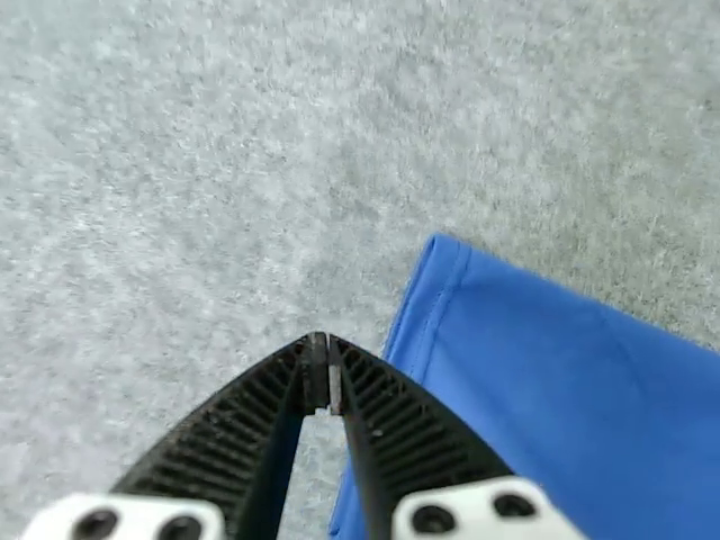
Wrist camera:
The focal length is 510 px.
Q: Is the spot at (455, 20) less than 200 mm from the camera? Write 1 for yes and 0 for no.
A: 0
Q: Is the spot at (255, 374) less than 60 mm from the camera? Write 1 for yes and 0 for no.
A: 0
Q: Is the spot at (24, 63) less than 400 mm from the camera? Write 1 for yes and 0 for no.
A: 1
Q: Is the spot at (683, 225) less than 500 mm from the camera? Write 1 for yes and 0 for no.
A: 1
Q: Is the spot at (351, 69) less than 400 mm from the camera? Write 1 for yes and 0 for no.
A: 1
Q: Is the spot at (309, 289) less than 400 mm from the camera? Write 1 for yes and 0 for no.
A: 1
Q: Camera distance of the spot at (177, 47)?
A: 248 mm
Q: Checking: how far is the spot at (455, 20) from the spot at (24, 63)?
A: 209 mm
